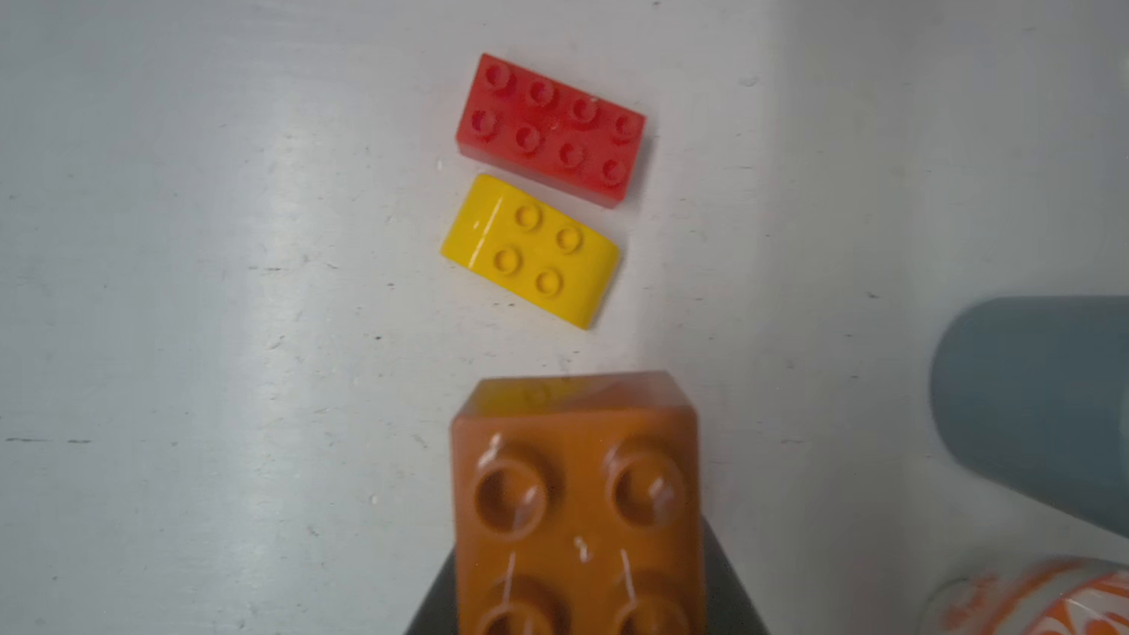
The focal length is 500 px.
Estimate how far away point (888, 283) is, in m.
0.218
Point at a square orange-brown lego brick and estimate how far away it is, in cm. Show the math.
Pixel: (576, 521)
Edges: (455, 534), (700, 524)
Apparent size = √((700 − 455)² + (534 − 524)²) = 245 px
Actual size ≈ 3.3 cm
Distance = focal length × actual size / apparent size = 500 × 3.3 / 245 = 6.7 cm
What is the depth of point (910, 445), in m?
0.215
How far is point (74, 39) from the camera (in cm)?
18.1
